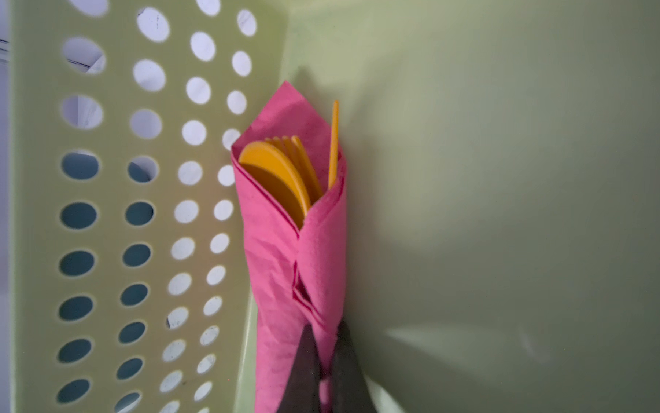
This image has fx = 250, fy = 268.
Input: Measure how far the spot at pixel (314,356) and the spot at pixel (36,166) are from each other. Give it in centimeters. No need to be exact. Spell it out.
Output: nine centimetres
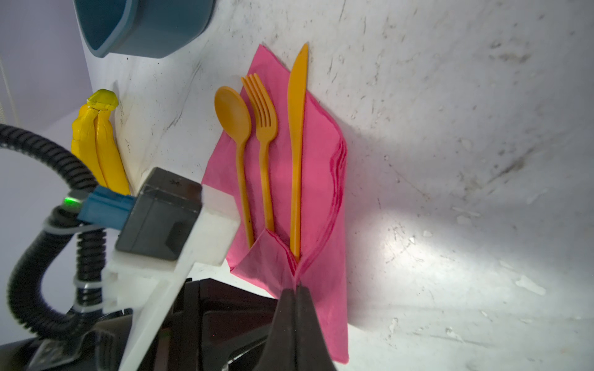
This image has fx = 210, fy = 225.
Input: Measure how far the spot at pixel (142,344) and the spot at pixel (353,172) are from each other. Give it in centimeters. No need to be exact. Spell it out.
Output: fourteen centimetres
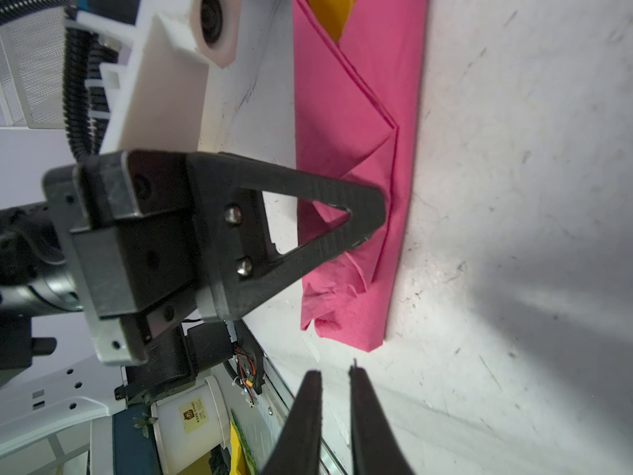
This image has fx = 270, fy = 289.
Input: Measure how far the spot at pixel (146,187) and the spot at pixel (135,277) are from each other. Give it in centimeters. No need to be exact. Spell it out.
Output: three centimetres
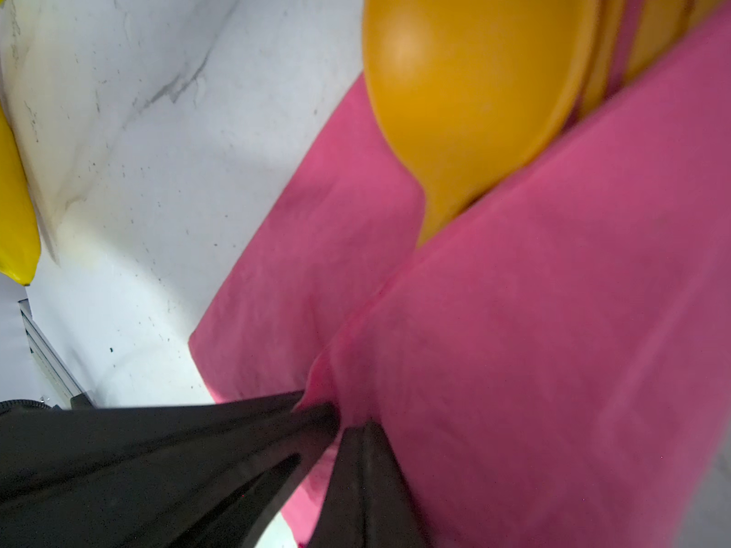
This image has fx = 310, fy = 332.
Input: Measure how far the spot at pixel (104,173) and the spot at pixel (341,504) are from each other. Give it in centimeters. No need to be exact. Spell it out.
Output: twenty centimetres
